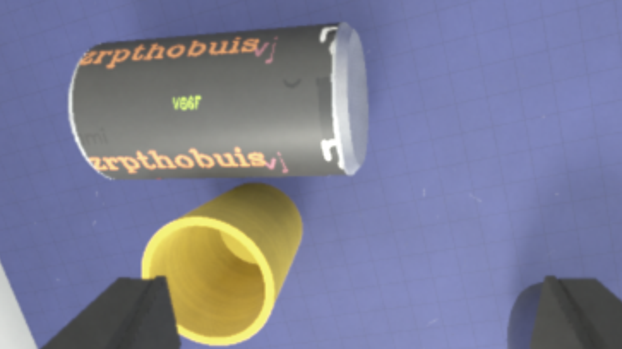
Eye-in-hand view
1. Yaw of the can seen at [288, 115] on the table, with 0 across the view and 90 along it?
Approximately 5°
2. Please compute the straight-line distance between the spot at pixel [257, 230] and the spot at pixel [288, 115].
Approximately 6 centimeters
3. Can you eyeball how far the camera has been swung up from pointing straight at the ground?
Approximately 21°
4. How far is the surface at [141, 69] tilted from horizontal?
Approximately 39°
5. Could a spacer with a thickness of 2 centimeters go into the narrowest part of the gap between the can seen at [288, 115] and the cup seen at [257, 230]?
No
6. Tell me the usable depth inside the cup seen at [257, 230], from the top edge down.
Approximately 6 centimeters
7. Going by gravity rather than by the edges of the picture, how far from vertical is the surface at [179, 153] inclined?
Approximately 63°
